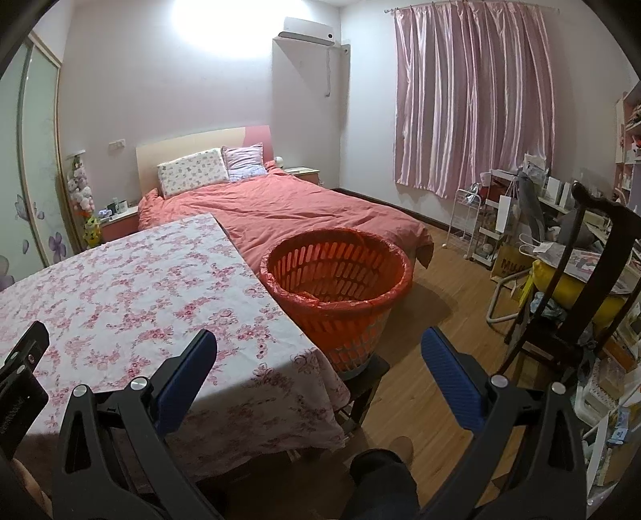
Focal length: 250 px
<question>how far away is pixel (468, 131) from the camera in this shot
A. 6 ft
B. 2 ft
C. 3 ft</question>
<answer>A</answer>
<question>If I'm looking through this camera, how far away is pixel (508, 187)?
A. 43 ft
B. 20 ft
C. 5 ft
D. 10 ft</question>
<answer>C</answer>
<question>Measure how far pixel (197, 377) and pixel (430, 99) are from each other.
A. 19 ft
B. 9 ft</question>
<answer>B</answer>
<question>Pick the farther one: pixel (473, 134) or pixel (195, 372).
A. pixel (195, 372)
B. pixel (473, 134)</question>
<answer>B</answer>
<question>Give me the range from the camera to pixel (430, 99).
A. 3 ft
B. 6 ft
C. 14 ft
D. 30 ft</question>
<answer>B</answer>
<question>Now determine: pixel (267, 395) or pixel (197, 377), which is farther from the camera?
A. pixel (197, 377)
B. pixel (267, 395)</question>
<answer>B</answer>
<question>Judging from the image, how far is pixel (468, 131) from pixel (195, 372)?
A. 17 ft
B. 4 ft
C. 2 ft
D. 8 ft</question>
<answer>D</answer>
